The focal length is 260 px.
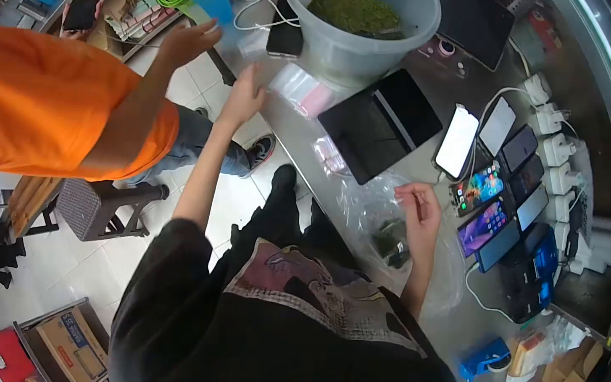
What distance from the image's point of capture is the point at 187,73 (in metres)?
1.243

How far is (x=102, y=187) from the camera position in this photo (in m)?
0.841

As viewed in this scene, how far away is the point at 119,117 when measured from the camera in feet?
0.959

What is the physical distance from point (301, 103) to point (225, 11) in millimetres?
316

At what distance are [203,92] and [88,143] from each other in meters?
1.251

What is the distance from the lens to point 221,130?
384 mm

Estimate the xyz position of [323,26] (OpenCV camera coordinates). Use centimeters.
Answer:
(3.2, -22.1, 30.2)

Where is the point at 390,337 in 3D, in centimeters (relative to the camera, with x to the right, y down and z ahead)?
(9.4, 15.2, 23.1)

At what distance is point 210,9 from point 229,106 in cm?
33.9

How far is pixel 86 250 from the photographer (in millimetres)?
1290

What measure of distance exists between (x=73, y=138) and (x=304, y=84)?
1.467 ft

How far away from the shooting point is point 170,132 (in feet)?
1.661

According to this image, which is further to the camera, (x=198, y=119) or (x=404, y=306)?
(x=198, y=119)

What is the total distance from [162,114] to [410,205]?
0.493 meters

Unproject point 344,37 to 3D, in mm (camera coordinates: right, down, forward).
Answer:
(59, -204, 303)

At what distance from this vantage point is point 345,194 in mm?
525

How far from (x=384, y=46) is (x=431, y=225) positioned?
0.841 feet

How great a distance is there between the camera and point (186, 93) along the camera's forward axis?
4.079 feet

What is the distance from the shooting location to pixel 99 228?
2.821 ft
